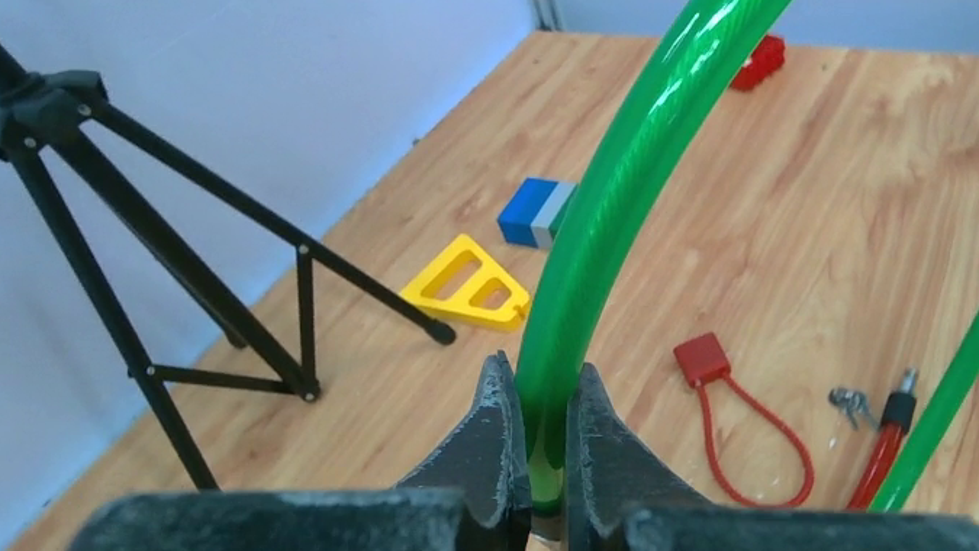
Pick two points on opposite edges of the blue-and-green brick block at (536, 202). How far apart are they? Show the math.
True size ≈ 7.0 cm
Edges: (519, 243), (547, 179)
Size in pixels = sqrt((547 - 519)^2 + (243 - 179)^2) = 70 px
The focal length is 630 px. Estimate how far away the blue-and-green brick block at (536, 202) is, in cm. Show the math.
Distance = focal length * true size / size in pixels = 630 * 7.0 / 70 = 63.0 cm
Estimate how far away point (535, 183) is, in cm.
62.4
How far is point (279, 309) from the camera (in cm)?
64.9
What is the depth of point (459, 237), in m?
0.623
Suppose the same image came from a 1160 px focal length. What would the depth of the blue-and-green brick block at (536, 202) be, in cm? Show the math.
Distance = focal length * true size / size in pixels = 1160 * 7.0 / 70 = 116.0 cm
